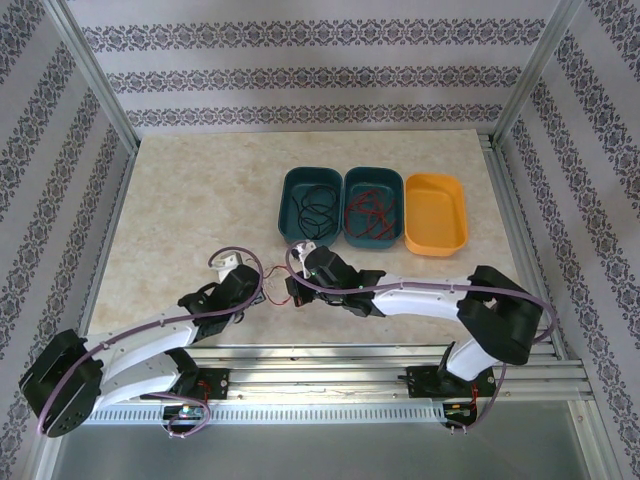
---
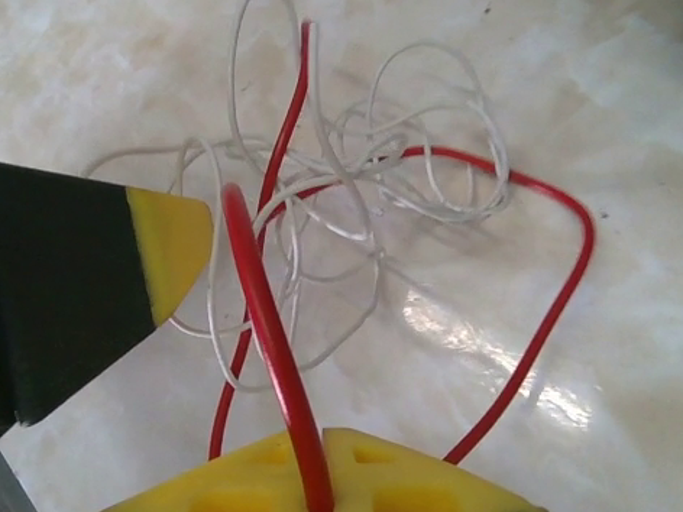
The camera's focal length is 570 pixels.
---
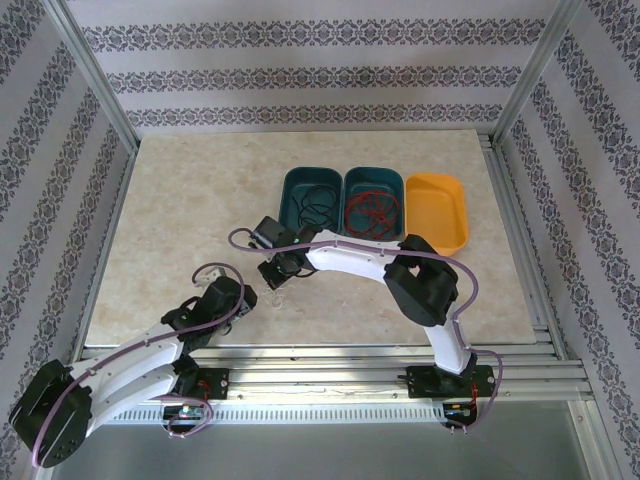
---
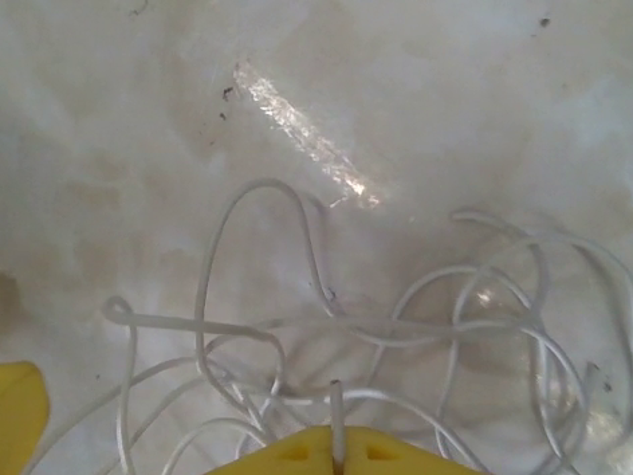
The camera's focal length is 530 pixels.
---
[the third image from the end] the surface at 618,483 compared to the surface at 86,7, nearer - the surface at 618,483
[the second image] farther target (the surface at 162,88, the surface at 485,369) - the surface at 162,88
